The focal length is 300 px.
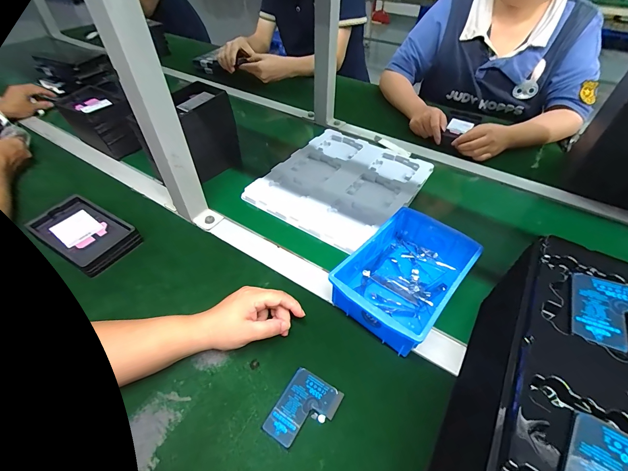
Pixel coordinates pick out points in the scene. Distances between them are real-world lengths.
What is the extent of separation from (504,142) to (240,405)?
75.3cm

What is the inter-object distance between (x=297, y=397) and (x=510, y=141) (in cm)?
72.2

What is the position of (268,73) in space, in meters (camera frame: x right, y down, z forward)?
(-0.140, -0.500, 0.912)

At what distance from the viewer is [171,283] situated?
1.453 ft

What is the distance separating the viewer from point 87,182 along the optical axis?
63.5cm

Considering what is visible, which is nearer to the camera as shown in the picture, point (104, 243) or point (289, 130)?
point (104, 243)

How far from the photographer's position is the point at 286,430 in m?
0.32

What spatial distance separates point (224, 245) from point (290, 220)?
4.90 inches

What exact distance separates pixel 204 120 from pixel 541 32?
838 mm

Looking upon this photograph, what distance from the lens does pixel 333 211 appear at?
0.56m

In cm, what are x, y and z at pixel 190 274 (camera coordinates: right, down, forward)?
(-18.8, 6.0, 45.3)

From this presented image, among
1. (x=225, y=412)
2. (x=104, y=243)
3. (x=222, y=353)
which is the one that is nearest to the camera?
(x=225, y=412)

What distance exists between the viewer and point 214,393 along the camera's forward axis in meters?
0.34

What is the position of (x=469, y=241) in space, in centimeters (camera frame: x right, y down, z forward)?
(23.3, 0.9, 44.4)

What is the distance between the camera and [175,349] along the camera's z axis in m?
0.33

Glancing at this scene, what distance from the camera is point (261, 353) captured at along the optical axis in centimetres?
37.6

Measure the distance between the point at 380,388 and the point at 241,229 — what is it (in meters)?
0.36

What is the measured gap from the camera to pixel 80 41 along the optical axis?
1.35 metres

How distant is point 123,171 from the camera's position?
0.67 meters

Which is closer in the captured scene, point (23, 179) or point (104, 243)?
point (104, 243)

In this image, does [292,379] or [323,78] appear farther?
[323,78]

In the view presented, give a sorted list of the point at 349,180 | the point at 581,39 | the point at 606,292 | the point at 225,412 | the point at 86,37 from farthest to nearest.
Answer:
1. the point at 86,37
2. the point at 581,39
3. the point at 349,180
4. the point at 225,412
5. the point at 606,292

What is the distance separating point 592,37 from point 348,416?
0.99 m
